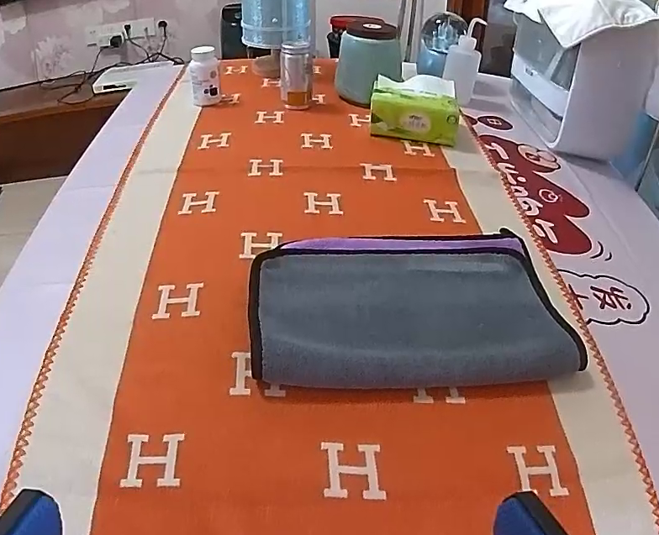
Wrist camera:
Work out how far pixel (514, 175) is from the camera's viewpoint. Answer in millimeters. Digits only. 730
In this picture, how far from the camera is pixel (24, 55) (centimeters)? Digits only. 210.3
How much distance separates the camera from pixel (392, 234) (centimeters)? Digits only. 58.6
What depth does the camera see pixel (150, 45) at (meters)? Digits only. 2.184
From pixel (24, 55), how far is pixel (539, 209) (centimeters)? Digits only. 248.6
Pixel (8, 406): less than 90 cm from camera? Yes
